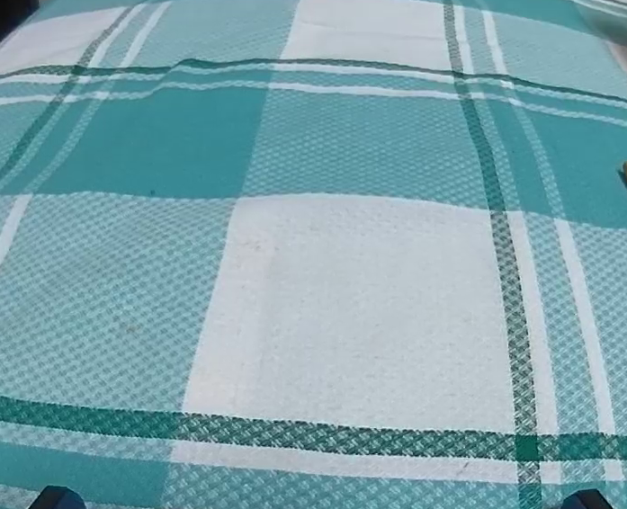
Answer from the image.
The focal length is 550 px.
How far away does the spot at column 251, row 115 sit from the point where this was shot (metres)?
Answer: Maybe 0.203 m.
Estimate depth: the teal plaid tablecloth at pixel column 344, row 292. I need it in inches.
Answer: Estimated at 5.6 in.
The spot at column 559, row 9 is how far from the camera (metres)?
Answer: Its depth is about 0.309 m.
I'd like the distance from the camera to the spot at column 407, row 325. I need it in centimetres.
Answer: Approximately 13.6 cm.
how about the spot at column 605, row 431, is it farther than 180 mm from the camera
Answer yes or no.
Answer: No
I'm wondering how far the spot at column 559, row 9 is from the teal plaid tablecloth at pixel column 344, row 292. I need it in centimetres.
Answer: Straight line: 28.1 cm.
